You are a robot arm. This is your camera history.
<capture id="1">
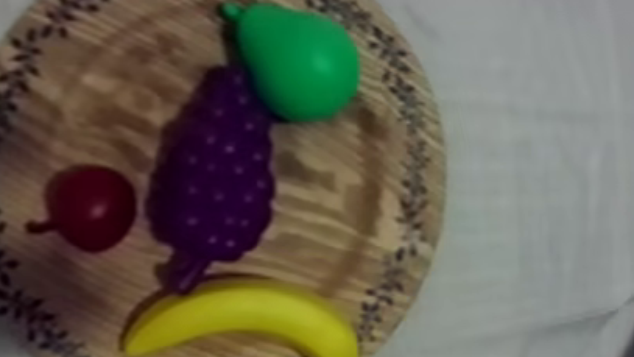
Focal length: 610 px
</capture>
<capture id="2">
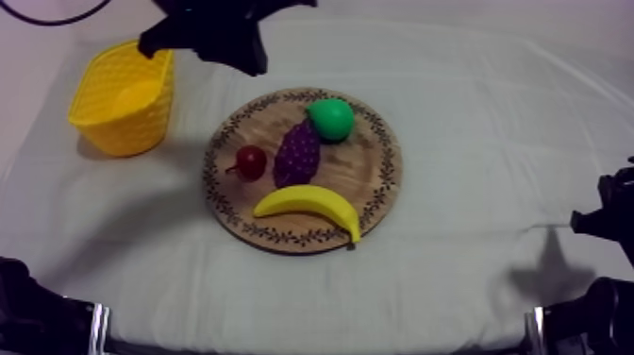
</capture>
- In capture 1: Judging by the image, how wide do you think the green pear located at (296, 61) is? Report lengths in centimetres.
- approx. 6.4 cm
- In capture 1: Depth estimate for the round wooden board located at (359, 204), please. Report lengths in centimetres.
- approx. 41.3 cm
